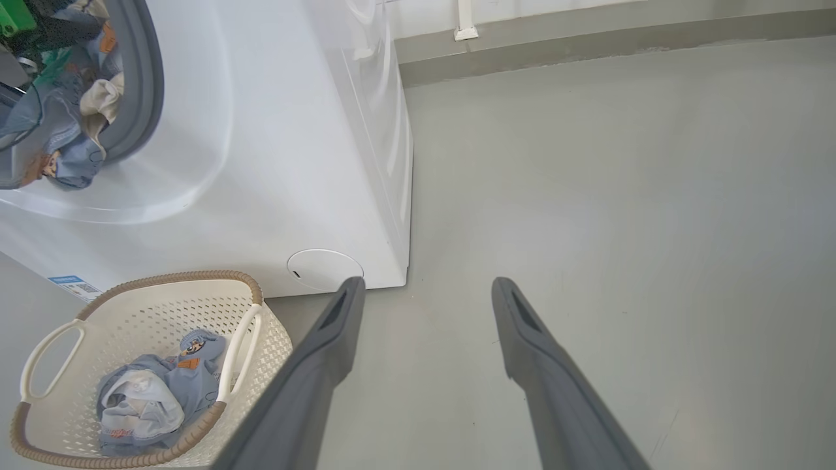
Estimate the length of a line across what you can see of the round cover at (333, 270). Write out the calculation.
Physical size ≈ 10.2 cm
Edges: (289, 270), (362, 270)
Size in pixels = 362 - 289 = 73 px
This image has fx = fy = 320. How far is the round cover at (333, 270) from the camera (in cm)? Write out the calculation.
Distance from the camera = focal length * physical size / size in pixels = 320 * 10.2 / 73 = 44.7 cm
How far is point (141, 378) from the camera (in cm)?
38.5
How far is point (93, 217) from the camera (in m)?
0.375
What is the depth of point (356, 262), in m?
0.425
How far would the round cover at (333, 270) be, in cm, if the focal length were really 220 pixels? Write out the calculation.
Distance from the camera = focal length * physical size / size in pixels = 220 * 10.2 / 73 = 30.7 cm
